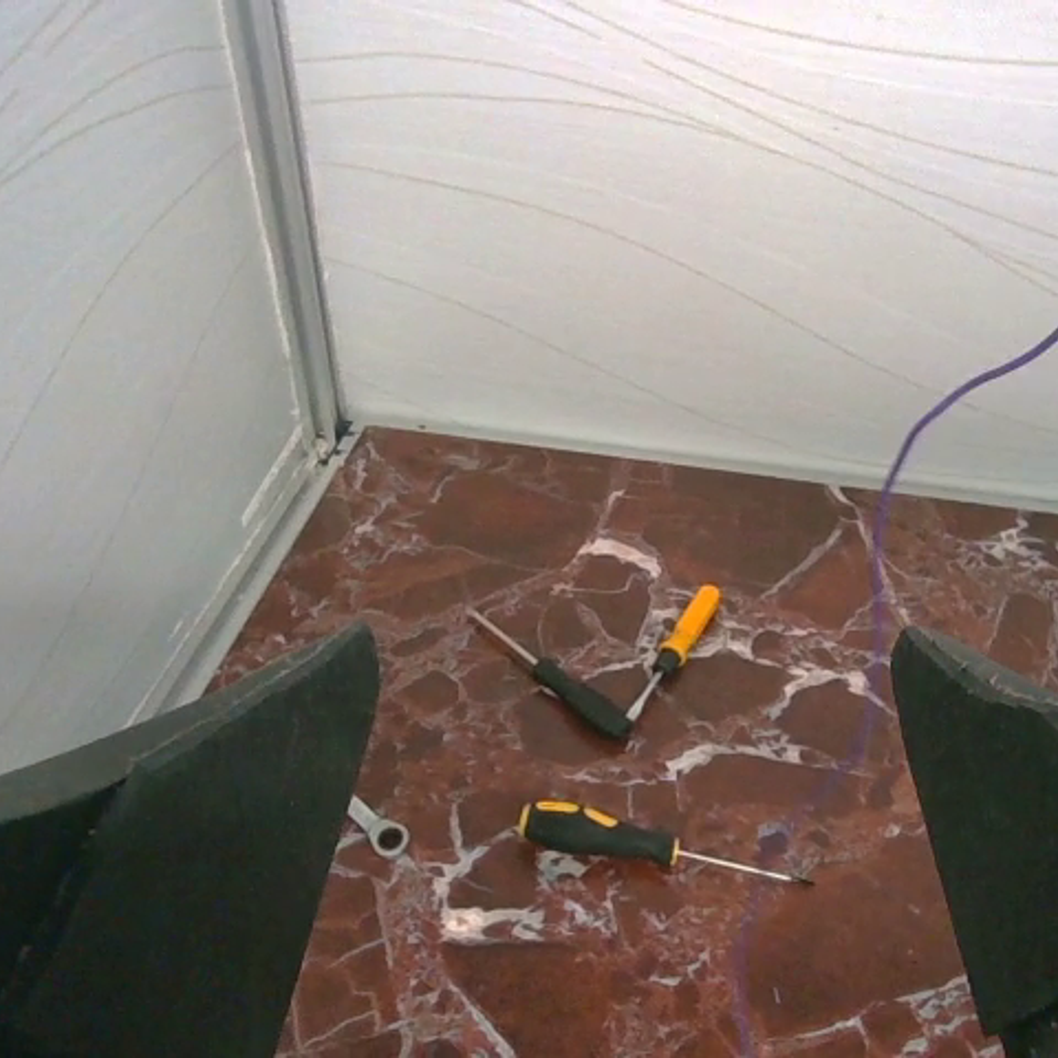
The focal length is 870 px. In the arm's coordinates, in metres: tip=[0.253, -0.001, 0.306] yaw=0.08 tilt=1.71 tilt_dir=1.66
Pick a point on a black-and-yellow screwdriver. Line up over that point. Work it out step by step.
Black-and-yellow screwdriver: at (574, 827)
Going straight down, the gripper lands: below the image
Error right in the image ≈ -0.006 m
Error up in the image ≈ 0.130 m
Image right, in the arm's axes = (cos(yaw), sin(yaw)) = (cos(0.08), sin(0.08)) = (0.997, 0.080)
Image up, in the arm's axes = (-sin(yaw), cos(yaw)) = (-0.080, 0.997)
Move = error right × image right + error up × image up = -0.006 × (0.997, 0.080) + 0.130 × (-0.080, 0.997) = (-0.016, 0.129) m
Target = tip + move = (0.253, -0.001) + (-0.016, 0.129) = (0.237, 0.128) m
Length of the move = √((-0.016)² + 0.129²) = 0.130 m
Lined up before moving (within 0.02 m)? 0.130 ≥ 0.02, so no
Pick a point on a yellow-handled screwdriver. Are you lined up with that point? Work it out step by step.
Yellow-handled screwdriver: at (702, 607)
Going straight down, the gripper lands: below the image
Error right in the image ≈ 0.071 m
Error up in the image ≈ 0.303 m
Image right, in the arm's axes = (cos(yaw), sin(yaw)) = (cos(0.08), sin(0.08)) = (0.997, 0.080)
Image up, in the arm's axes = (-sin(yaw), cos(yaw)) = (-0.080, 0.997)
Move = error right × image right + error up × image up = 0.071 × (0.997, 0.080) + 0.303 × (-0.080, 0.997) = (0.047, 0.308) m
Target = tip + move = (0.253, -0.001) + (0.047, 0.308) = (0.300, 0.307) m
Length of the move = √(0.047² + 0.308²) = 0.312 m
Lined up (within 0.02 m)? 0.312 ≥ 0.02, so no
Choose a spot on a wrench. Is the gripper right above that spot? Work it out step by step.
Wrench: at (386, 836)
Going straight down, the gripper lands: below the image
Error right in the image ≈ -0.105 m
Error up in the image ≈ 0.132 m
Image right, in the arm's axes = (cos(yaw), sin(yaw)) = (cos(0.08), sin(0.08)) = (0.997, 0.080)
Image up, in the arm's axes = (-sin(yaw), cos(yaw)) = (-0.080, 0.997)
Move = error right × image right + error up × image up = -0.105 × (0.997, 0.080) + 0.132 × (-0.080, 0.997) = (-0.115, 0.123) m
Target = tip + move = (0.253, -0.001) + (-0.115, 0.123) = (0.138, 0.122) m
Length of the move = √((-0.115)² + 0.123²) = 0.168 m
Lined up (within 0.02 m)? 0.168 ≥ 0.02, so no
